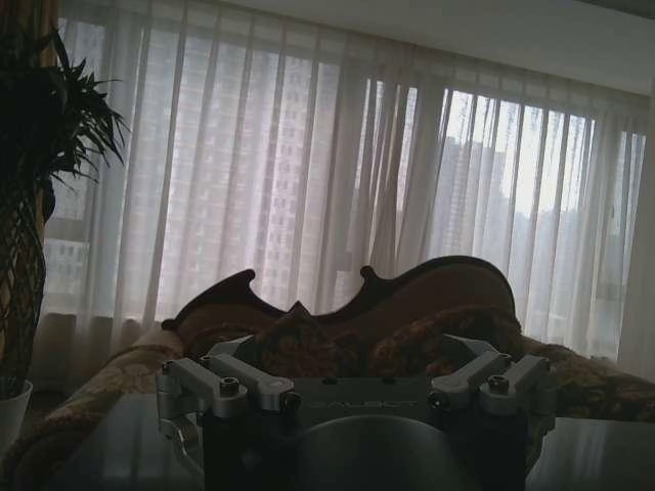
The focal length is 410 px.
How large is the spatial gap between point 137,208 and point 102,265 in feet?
1.226

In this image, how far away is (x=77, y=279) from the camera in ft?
7.356

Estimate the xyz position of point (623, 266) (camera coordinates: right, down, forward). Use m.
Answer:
(2.103, 0.139, 2.835)

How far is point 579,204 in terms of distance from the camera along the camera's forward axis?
109.29 inches

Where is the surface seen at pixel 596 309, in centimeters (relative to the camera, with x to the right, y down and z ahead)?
(190.5, 44.5, 283.4)

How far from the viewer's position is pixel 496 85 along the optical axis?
8.690 ft

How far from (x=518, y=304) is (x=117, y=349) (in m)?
2.506

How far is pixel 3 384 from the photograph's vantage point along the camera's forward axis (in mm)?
1558

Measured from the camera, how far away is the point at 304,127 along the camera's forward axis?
2407mm

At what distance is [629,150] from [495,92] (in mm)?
1097

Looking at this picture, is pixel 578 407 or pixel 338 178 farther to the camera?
pixel 338 178

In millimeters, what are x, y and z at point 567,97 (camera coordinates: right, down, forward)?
(1633, -1023, 2730)

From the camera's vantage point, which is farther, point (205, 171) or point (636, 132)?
point (636, 132)

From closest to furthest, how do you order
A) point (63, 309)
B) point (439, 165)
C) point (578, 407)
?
point (578, 407)
point (63, 309)
point (439, 165)

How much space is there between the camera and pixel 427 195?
8.493 ft

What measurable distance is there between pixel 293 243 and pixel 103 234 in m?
1.059

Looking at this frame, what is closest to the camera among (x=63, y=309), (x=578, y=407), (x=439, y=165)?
(x=578, y=407)

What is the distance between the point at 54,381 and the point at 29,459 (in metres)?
1.706

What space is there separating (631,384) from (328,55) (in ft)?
7.198

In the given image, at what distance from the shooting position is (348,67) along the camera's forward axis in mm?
2442

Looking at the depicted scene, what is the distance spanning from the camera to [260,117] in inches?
92.81

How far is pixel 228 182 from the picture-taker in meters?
2.336

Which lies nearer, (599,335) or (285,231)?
(285,231)
